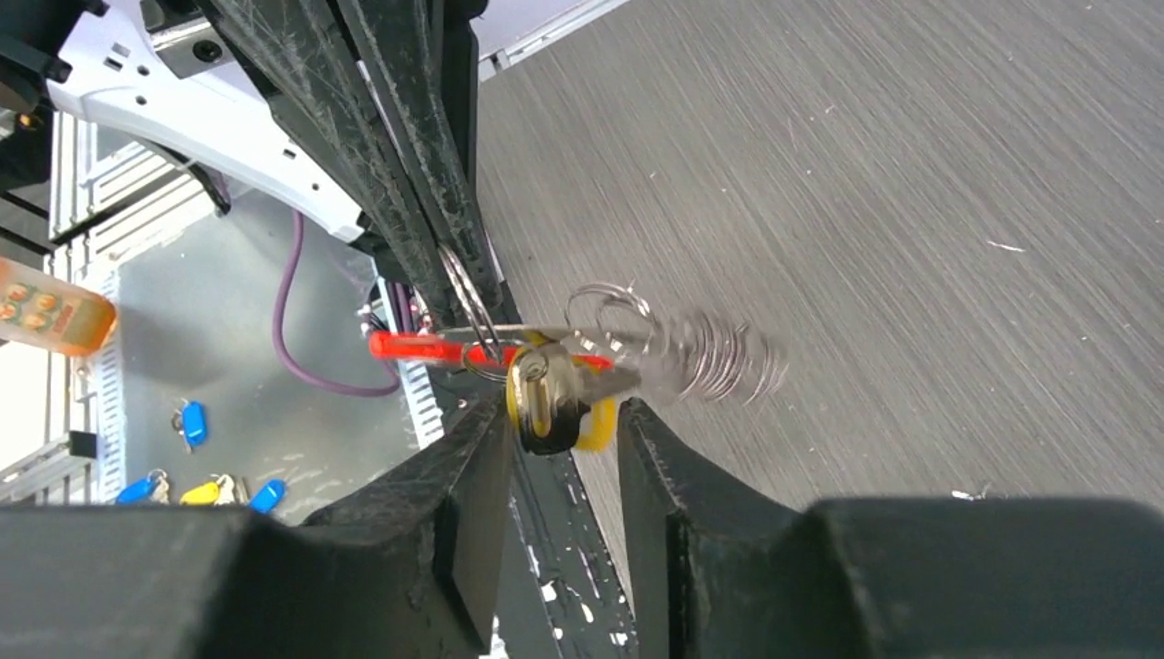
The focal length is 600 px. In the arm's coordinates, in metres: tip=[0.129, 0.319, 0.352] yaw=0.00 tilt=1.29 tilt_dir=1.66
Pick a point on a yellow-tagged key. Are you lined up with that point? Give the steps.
Yellow-tagged key: at (553, 398)
Where the gripper would land, going straight down: (562, 408)
Gap right in the picture: about 0.002 m
Gap up in the picture: about -0.002 m
Picture right, in the arm's axes = (cos(yaw), sin(yaw)) = (cos(0.00), sin(0.00)) = (1.000, 0.000)
Picture up, in the arm's axes = (-sin(yaw), cos(yaw)) = (0.000, 1.000)
Move = gap right * picture right + gap up * picture up = 0.002 * (1.000, 0.000) + (-0.002) * (0.000, 1.000) = (0.002, -0.002) m
Target = tip + move = (0.129, 0.319) + (0.002, -0.002) = (0.131, 0.317) m
Length of the move = sqrt(0.002^2 + (-0.002)^2) = 0.003 m
Lined up (within 0.02 m)? 0.003 < 0.02, so yes
